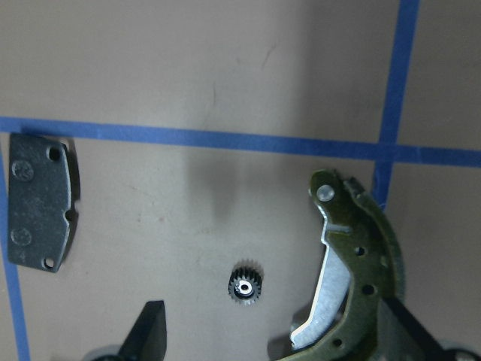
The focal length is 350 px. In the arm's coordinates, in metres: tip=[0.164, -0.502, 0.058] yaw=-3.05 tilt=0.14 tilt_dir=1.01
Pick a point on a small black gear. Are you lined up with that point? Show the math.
Small black gear: at (246, 281)
Spot straight below the gripper: (271, 249)
Offset right in the image ≈ -0.017 m
Offset up in the image ≈ -0.020 m
Image right, in the arm's axes = (cos(yaw), sin(yaw)) = (cos(-3.05), sin(-3.05)) = (-0.996, -0.091)
Image up, in the arm's axes = (-sin(yaw), cos(yaw)) = (0.091, -0.996)
Move = offset right · image right + offset up · image up = -0.017 · (-0.996, -0.091) + (-0.020) · (0.091, -0.996) = (0.015, 0.021) m
Target = tip + move = (0.164, -0.502) + (0.015, 0.021) = (0.179, -0.481) m
Length of the move = √(0.015² + 0.021²) = 0.026 m
Lined up (within 0.02 m)? 0.026 ≥ 0.02, so no
